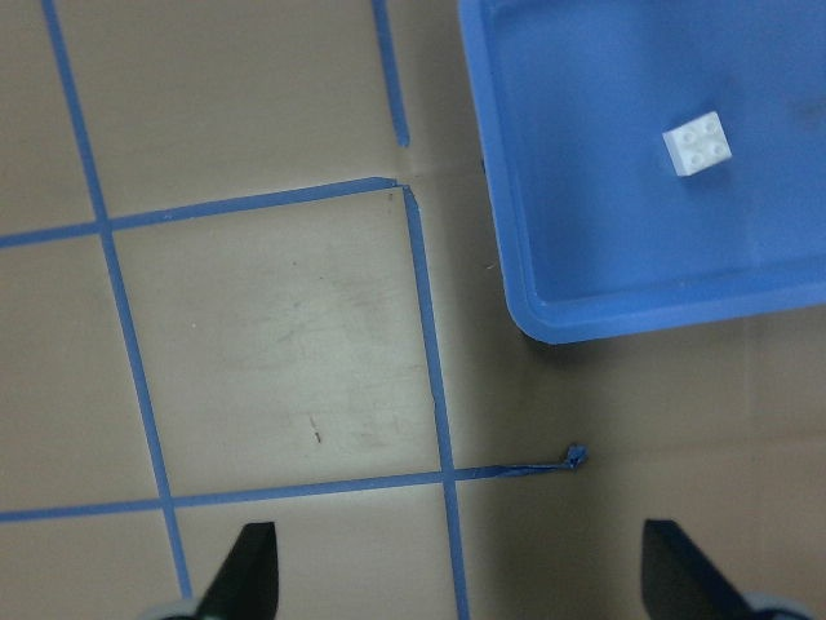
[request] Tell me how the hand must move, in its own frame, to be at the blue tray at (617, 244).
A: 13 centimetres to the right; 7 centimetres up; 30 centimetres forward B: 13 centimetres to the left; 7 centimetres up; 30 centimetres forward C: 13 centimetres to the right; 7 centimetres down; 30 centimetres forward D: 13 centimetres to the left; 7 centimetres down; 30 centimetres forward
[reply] A: 13 centimetres to the right; 7 centimetres up; 30 centimetres forward
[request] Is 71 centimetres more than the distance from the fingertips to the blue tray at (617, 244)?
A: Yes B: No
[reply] A: Yes
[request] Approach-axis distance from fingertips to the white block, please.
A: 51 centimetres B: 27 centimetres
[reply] B: 27 centimetres
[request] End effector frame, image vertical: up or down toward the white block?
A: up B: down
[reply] A: up
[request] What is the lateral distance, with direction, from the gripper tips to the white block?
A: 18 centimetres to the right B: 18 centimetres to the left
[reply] A: 18 centimetres to the right
